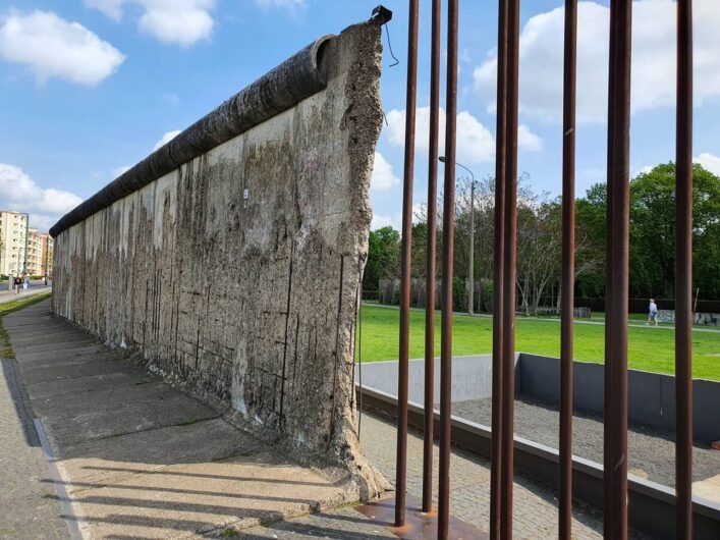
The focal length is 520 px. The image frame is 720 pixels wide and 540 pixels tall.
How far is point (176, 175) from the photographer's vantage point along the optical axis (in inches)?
247

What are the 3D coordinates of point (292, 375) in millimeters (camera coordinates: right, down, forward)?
(-483, 757, 3762)

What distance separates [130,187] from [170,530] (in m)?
6.38

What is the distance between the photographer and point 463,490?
364 cm

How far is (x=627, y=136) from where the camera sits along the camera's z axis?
6.18ft

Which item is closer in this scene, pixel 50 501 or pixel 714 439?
pixel 50 501

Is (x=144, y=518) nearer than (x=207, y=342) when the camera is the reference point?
Yes

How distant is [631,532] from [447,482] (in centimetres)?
160

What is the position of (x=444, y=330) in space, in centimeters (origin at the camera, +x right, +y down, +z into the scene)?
(41, 29, 254)

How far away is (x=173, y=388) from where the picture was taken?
18.1ft

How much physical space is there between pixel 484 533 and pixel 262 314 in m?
2.29

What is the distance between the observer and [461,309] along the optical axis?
30094mm

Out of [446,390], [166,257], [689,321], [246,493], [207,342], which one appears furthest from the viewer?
[166,257]

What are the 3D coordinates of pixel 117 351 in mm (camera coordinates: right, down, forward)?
(-3677, 1228, 7941)

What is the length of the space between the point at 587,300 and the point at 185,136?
35.6m

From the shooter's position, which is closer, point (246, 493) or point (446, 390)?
point (446, 390)

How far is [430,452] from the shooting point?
2703mm

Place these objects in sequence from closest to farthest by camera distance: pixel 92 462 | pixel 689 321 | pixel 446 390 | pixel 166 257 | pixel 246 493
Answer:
pixel 689 321, pixel 446 390, pixel 246 493, pixel 92 462, pixel 166 257

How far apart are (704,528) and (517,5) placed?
2.92 metres

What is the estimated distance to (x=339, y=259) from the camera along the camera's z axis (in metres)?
3.42

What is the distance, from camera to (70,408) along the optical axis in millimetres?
4949

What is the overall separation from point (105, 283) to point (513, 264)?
8869 millimetres

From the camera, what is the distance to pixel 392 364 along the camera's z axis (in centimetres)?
770
